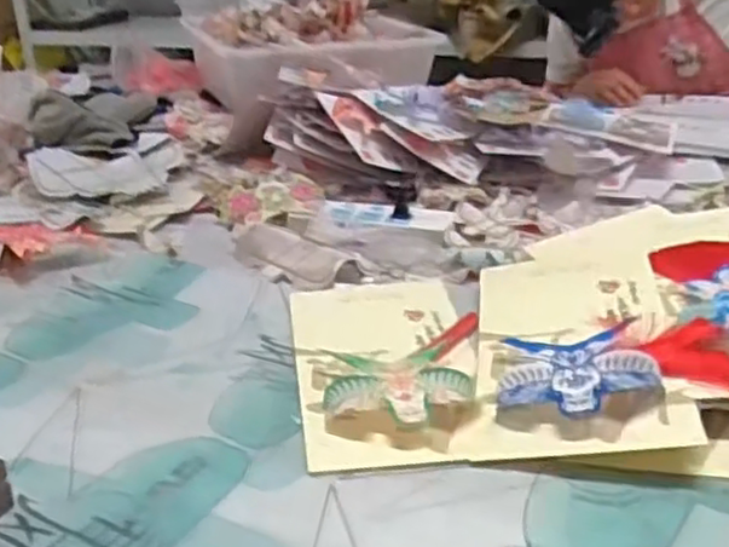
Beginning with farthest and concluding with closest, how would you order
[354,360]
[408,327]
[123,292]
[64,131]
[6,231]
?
[64,131]
[6,231]
[123,292]
[408,327]
[354,360]

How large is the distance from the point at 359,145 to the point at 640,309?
0.490 meters

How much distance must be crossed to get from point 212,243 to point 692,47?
1.199 meters

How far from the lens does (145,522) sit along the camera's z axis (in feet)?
1.971

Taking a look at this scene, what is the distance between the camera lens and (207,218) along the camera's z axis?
1.187 m

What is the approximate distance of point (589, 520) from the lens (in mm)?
591

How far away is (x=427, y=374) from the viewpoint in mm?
741

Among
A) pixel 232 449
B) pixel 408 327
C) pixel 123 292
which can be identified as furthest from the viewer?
pixel 123 292

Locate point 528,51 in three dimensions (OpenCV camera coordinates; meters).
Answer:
(0.535, -0.723, 2.709)

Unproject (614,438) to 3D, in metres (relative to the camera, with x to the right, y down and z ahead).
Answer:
(0.192, 0.127, 0.641)

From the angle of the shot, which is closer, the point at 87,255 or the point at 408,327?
the point at 408,327

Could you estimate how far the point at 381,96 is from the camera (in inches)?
47.86

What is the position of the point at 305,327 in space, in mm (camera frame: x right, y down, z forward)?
(-63, 57, 867)

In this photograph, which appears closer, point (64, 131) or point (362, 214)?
point (362, 214)

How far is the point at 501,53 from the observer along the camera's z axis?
9.122 feet

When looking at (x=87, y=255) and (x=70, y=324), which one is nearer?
(x=70, y=324)

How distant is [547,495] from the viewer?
0.617 metres

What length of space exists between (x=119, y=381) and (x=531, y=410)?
391 mm

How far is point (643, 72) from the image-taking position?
5.927 feet

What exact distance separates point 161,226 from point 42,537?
62.2 cm

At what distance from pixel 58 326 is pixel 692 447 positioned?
65.0 centimetres

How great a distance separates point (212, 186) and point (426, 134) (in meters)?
0.339

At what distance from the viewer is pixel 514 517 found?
59.6cm
